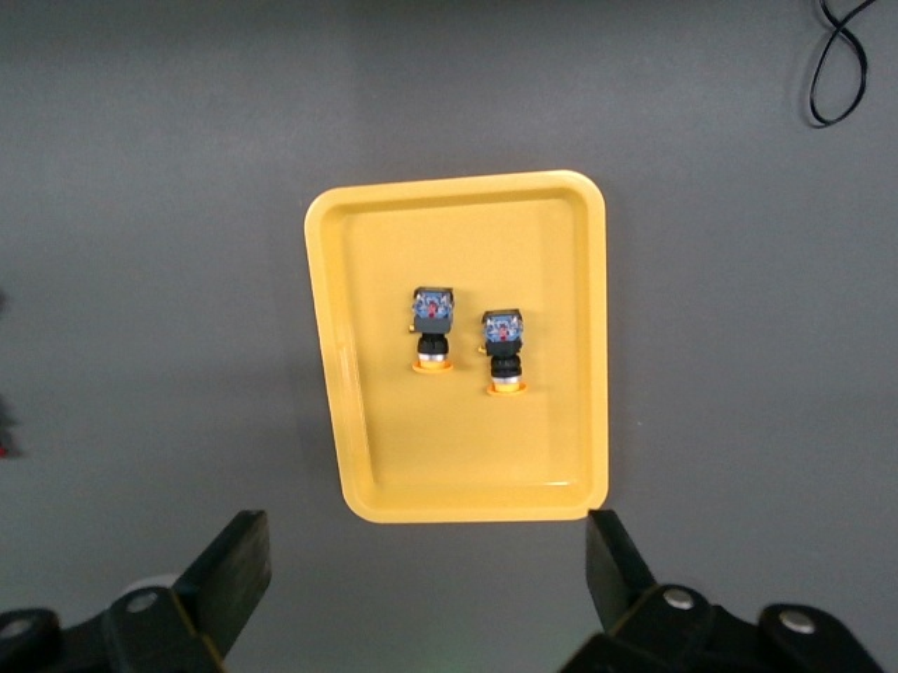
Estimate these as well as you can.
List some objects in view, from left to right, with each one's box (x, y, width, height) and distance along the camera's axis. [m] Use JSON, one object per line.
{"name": "yellow tray", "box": [306, 171, 302, 352], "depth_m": 0.564}
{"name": "small toy figure", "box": [410, 287, 45, 86], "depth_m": 0.495}
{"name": "small toy figure", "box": [481, 308, 45, 87], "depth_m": 0.491}
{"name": "black cable", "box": [810, 0, 67, 128], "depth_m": 0.434}

